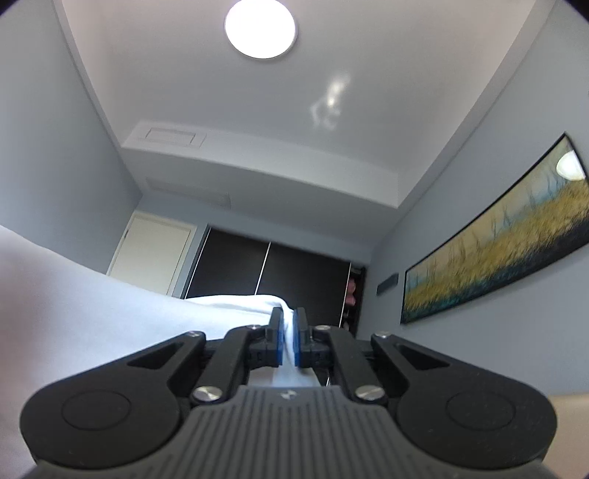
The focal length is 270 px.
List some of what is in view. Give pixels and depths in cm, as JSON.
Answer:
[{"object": "long painting", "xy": [493, 240], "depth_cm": 99.4}, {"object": "big round ceiling lamp", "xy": [260, 28], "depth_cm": 135.6}]

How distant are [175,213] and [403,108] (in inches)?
103.21

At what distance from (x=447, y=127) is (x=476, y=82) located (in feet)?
1.343

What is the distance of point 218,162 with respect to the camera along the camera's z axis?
229.4cm

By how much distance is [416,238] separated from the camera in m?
1.959

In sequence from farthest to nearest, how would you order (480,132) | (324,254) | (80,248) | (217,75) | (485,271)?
(324,254)
(80,248)
(217,75)
(480,132)
(485,271)

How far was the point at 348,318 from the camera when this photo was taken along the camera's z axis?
2.878 metres

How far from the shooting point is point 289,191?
2.466m

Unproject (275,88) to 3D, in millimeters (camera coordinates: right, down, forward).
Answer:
(-104, -1211, 1835)

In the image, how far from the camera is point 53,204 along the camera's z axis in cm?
166.7

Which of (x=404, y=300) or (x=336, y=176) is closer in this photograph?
(x=404, y=300)

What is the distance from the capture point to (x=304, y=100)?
1894 millimetres

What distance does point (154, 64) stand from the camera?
1.694 m

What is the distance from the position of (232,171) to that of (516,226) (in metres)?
2.184

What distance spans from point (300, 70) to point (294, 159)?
2.716ft

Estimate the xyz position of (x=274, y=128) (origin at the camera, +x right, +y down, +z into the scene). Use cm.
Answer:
(-12.9, -104.3, 223.6)

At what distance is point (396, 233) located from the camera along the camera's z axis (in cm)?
242.9

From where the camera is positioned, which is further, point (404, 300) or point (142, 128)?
point (142, 128)
